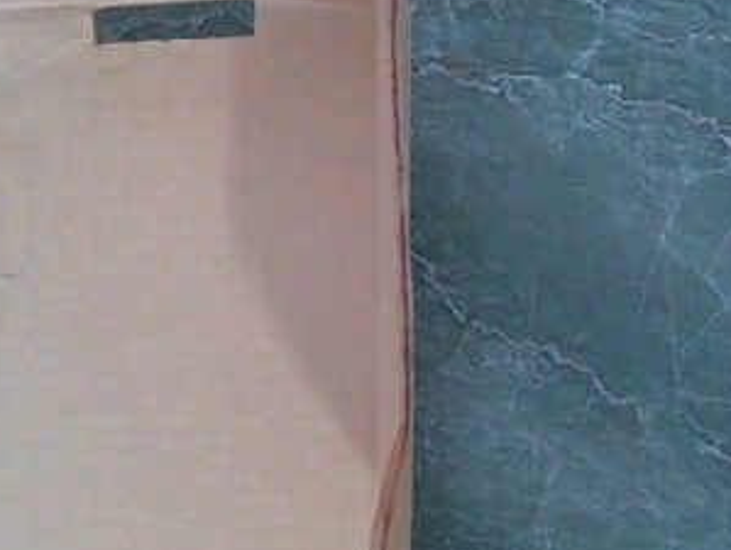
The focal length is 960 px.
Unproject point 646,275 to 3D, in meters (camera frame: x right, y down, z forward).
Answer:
(0.047, 0.000, 0.159)

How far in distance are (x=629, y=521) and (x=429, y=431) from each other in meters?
0.04

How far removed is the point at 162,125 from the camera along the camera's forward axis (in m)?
0.12

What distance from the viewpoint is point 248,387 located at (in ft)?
0.38

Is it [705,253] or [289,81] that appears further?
[705,253]

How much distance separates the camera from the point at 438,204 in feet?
0.55

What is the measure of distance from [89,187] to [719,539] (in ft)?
0.35

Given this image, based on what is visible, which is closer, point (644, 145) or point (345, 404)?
point (345, 404)

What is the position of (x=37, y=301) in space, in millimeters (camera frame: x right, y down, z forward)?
(-41, 4, 120)

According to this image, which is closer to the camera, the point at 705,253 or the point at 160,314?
the point at 160,314

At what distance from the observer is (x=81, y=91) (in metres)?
0.12

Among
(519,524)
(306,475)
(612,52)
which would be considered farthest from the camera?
(612,52)

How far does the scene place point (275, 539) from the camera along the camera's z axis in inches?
4.51

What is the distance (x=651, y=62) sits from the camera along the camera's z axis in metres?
0.17

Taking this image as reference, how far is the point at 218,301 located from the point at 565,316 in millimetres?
65

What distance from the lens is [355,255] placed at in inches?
4.66

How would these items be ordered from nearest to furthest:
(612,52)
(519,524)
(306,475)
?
(306,475)
(519,524)
(612,52)

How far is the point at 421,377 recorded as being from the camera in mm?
157

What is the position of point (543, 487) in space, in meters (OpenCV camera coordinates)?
(0.028, 0.034, 0.149)

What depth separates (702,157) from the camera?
0.17 metres

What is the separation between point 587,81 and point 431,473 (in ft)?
0.25

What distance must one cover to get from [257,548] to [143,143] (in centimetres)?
5.2
